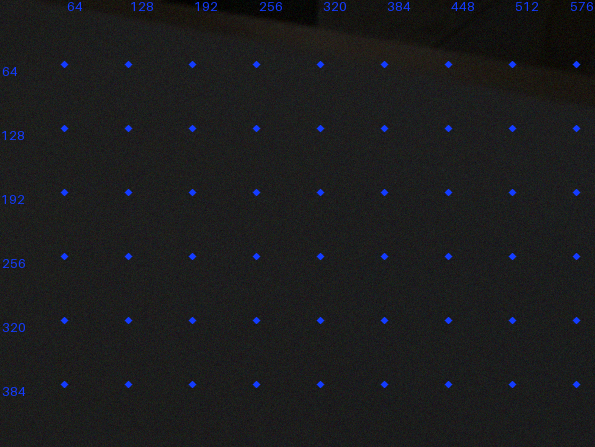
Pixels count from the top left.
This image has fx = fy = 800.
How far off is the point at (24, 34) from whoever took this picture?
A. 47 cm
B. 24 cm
A. 47 cm

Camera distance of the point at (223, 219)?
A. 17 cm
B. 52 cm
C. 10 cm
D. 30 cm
D. 30 cm

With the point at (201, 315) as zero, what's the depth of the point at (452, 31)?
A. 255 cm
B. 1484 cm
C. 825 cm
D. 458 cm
A. 255 cm

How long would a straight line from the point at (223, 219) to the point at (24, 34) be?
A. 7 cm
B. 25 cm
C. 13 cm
B. 25 cm

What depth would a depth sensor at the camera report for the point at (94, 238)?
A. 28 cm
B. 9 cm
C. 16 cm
A. 28 cm

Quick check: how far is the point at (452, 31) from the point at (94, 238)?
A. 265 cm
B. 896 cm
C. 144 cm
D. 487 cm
A. 265 cm

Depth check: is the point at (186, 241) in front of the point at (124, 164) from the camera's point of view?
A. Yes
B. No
A. Yes

